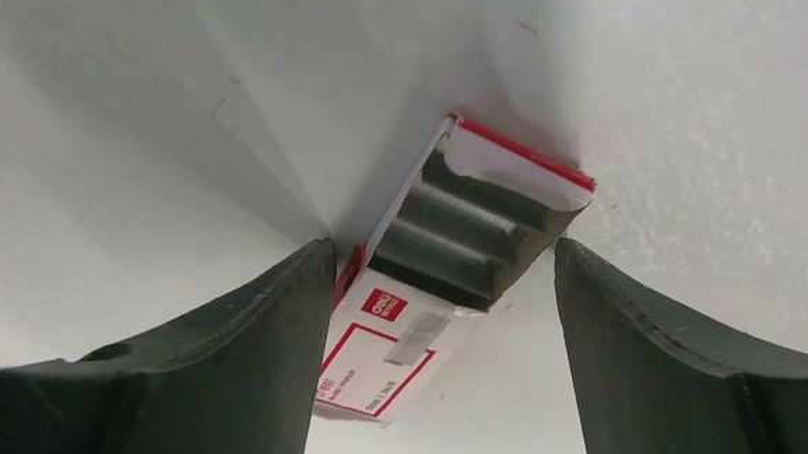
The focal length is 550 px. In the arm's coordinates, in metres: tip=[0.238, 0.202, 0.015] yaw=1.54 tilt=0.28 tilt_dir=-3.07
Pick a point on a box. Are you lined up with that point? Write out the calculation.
Box: pixel (484, 201)
Spot straight below the gripper: (443, 253)
Error right in the picture ~ 0.010 m
Error up in the picture ~ 0.023 m
Picture right, in the arm's axes = (cos(yaw), sin(yaw)) = (cos(1.54), sin(1.54)) = (0.031, 1.000)
Picture up, in the arm's axes = (-sin(yaw), cos(yaw)) = (-1.000, 0.031)
Move = error right * picture right + error up * picture up = 0.010 * (0.031, 1.000) + 0.023 * (-1.000, 0.031) = (-0.023, 0.011) m
Goal = tip + move = (0.238, 0.202) + (-0.023, 0.011) = (0.215, 0.213) m
Length of the move = sqrt((-0.023)**2 + 0.011**2) = 0.025 m
Lined up (within 0.02 m)? 0.025 >= 0.02, so no
